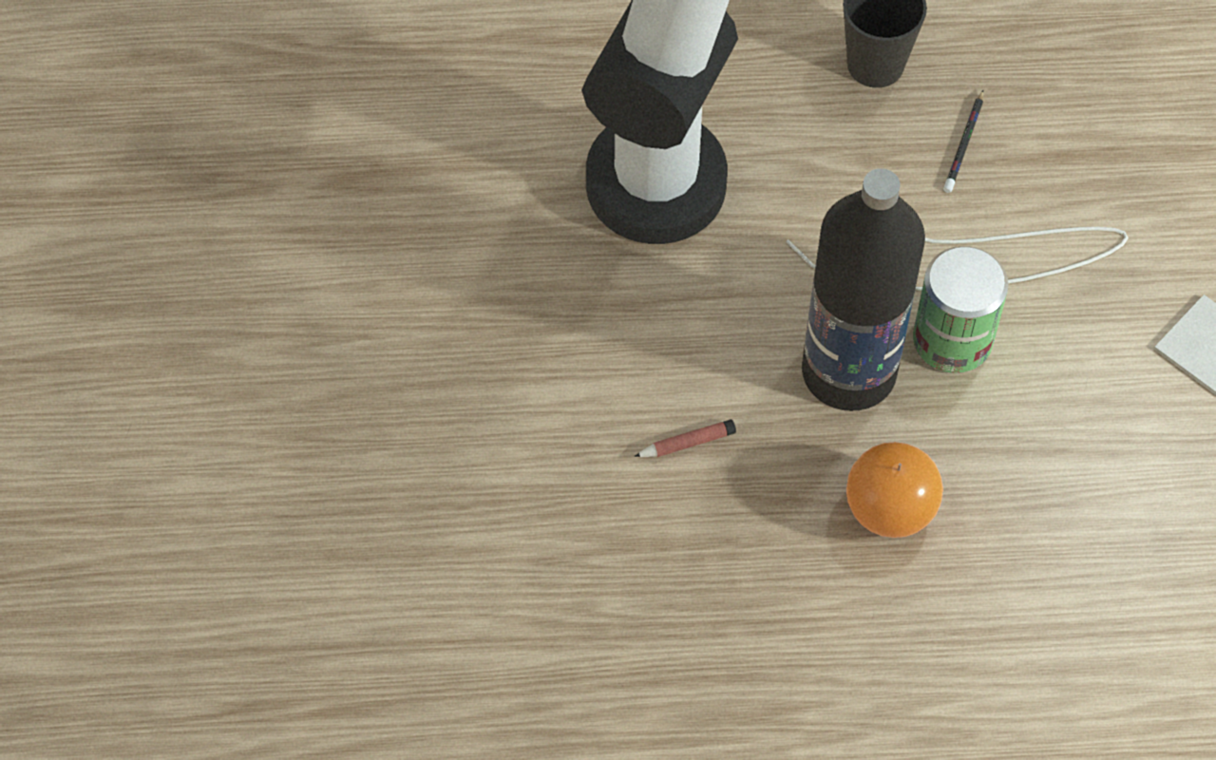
How far into the scene is the marker near (x=689, y=439), counting from the camera in meters? Just the number.

2.35

Tell me the distance between the pen near (x=963, y=143) and the can near (x=959, y=309). Report lengths in meters. Just the number.

0.26

Give me the depth of the can near (x=959, y=309). Report lengths in meters. Just the number.

2.30

